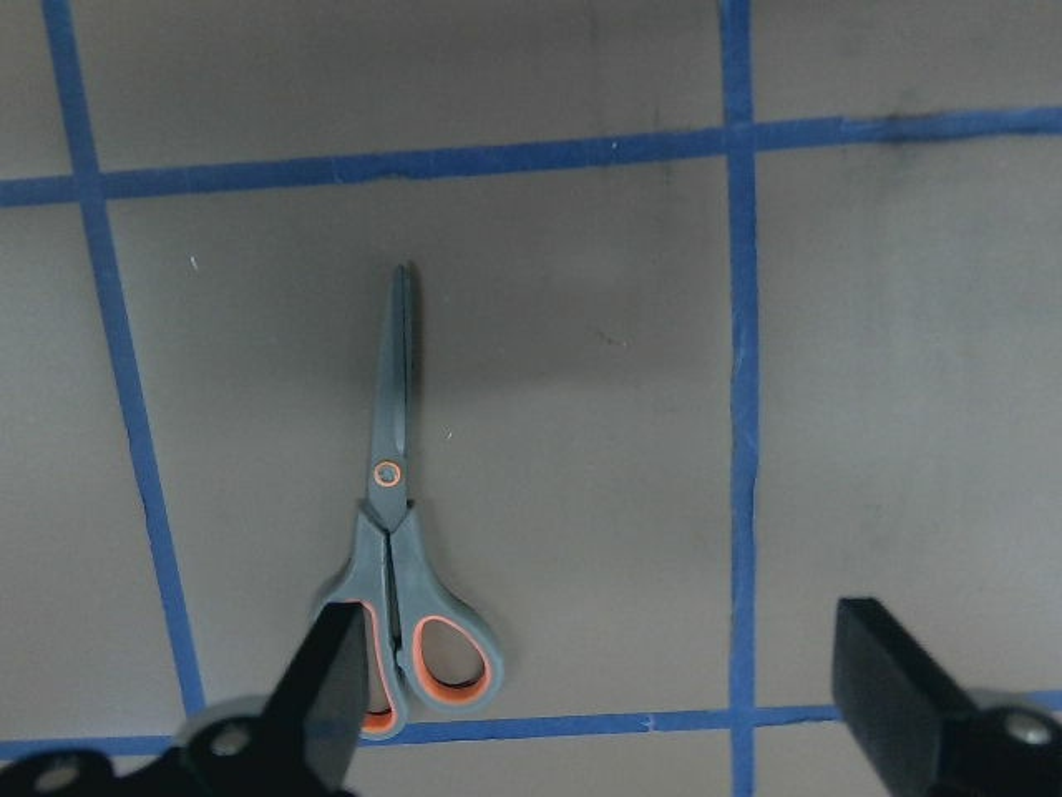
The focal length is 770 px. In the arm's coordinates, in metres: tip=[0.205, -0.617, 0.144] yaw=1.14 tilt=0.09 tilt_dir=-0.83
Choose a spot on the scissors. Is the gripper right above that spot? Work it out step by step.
Scissors: at (389, 576)
Going straight down, the gripper lands at: (579, 471)
Gap right in the image ≈ -0.079 m
Gap up in the image ≈ -0.044 m
Image right, in the arm's axes = (cos(yaw), sin(yaw)) = (cos(1.14), sin(1.14)) = (0.418, 0.909)
Image up, in the arm's axes = (-sin(yaw), cos(yaw)) = (-0.909, 0.418)
Move = gap right × image right + gap up × image up = -0.079 × (0.418, 0.909) + (-0.044) × (-0.909, 0.418) = (0.007, -0.090) m
New position = tip + move = (0.205, -0.617) + (0.007, -0.090) = (0.212, -0.707) m
Distance to move = √(0.007² + (-0.090)²) = 0.090 m
Lined up (within 0.02 m)? 0.090 ≥ 0.02, so no
